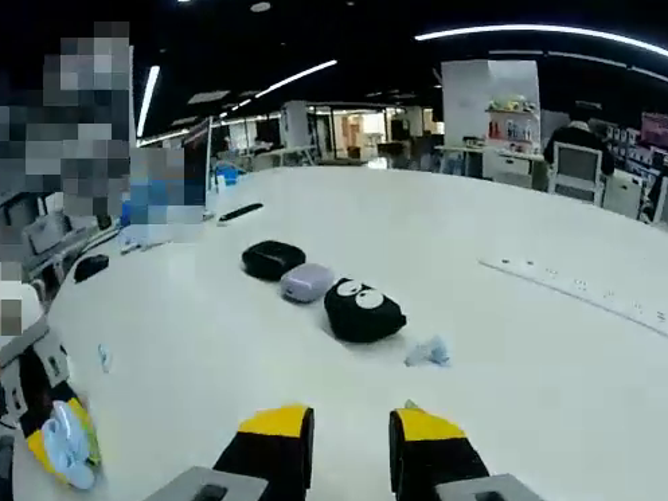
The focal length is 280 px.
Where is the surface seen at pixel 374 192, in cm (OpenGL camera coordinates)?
(9.9, 14.6, -69.9)

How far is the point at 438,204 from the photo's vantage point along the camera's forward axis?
1.827 ft

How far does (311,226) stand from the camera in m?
0.494

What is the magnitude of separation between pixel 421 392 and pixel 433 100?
586.5 centimetres

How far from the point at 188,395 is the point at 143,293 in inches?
9.29

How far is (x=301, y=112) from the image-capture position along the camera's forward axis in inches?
203.21

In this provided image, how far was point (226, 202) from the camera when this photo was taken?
83.2 centimetres

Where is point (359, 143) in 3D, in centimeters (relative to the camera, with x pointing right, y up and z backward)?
(47.0, 212.4, -529.3)

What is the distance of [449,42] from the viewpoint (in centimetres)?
331.7

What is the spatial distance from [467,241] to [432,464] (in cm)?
36.0

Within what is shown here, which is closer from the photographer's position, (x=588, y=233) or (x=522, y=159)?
(x=588, y=233)

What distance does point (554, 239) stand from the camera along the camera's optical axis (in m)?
0.351

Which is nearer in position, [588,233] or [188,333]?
[188,333]

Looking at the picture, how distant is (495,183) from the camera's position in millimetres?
753

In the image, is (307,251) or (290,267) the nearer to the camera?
(290,267)

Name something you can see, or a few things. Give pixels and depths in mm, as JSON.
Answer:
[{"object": "pale earbud", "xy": [428, 352], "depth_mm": 193}, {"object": "counter", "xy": [583, 379], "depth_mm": 130}, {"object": "black pouch", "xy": [364, 310], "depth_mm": 207}]

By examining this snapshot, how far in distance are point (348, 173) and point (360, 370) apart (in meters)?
0.925

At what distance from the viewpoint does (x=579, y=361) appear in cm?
14.5
